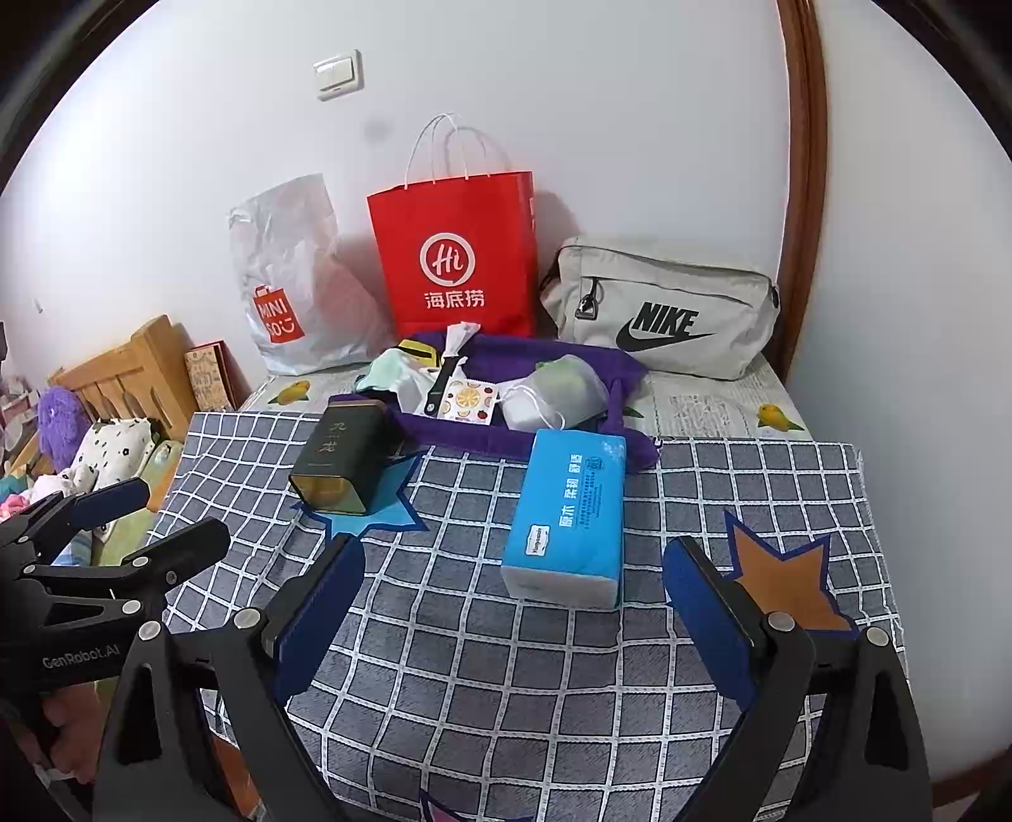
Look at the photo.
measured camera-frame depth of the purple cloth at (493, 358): 58.5cm
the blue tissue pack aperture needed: 8.5cm
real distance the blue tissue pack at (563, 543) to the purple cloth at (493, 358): 36.7cm
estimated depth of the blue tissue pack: 28.0cm
